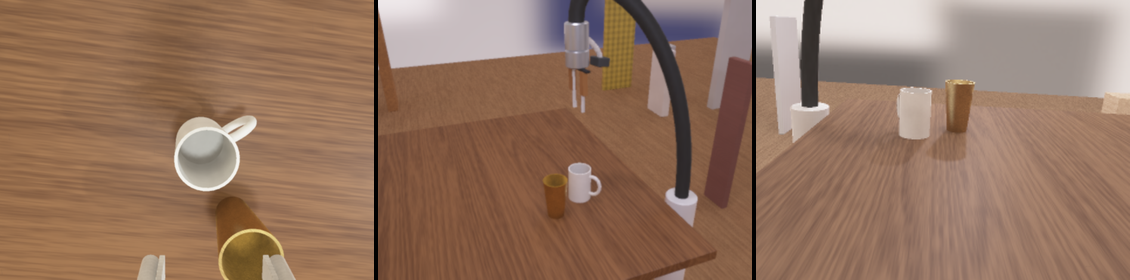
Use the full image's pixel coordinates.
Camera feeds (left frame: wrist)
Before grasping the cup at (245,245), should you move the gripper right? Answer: yes
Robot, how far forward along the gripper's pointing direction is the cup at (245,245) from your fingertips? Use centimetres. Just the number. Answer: 23.1
